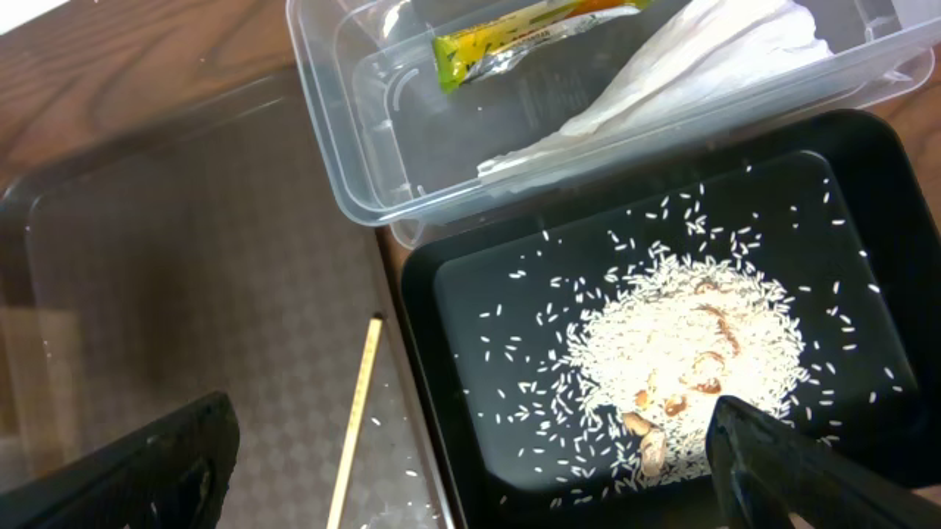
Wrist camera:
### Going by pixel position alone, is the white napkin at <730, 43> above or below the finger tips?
above

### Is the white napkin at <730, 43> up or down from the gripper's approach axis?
up

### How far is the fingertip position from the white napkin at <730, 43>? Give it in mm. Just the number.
285

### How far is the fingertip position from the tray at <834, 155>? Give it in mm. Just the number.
292

